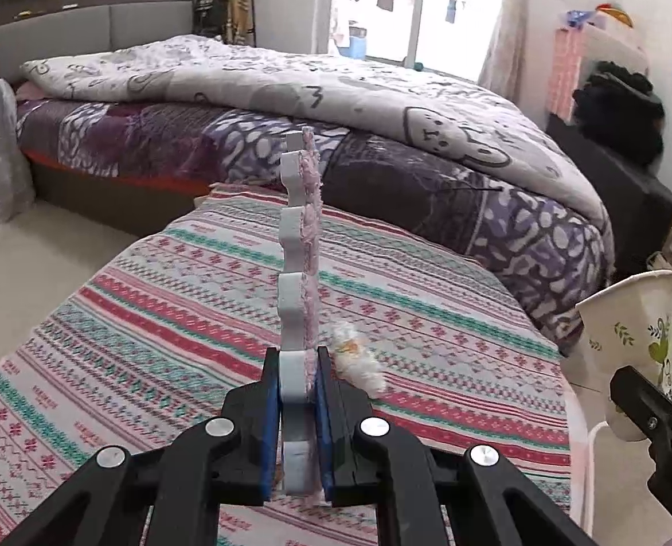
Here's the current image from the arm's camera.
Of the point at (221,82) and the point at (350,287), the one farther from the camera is the point at (221,82).
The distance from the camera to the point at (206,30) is 1845 mm.
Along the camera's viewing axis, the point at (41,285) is 674 mm out.
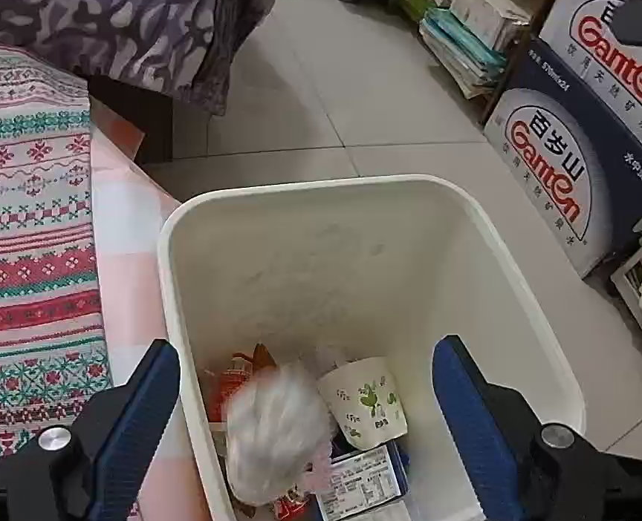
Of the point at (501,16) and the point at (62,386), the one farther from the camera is the point at (501,16).
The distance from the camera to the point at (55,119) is 271 mm.
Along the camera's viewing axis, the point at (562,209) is 702 mm out.
